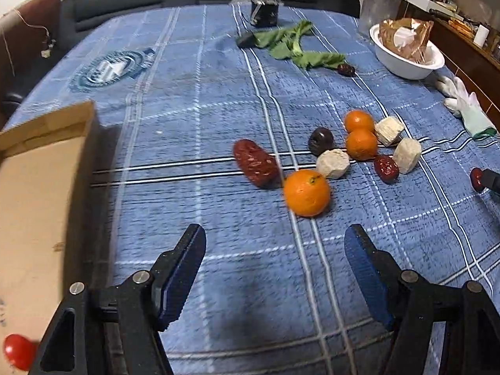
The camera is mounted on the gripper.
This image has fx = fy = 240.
the wrinkled dark red date located at x=258, y=166 overall length	4.4 centimeters
the wrinkled dark red date located at x=258, y=166 width, estimated	2.4 centimeters
the orange located at x=306, y=189 measured width	3.3 centimeters
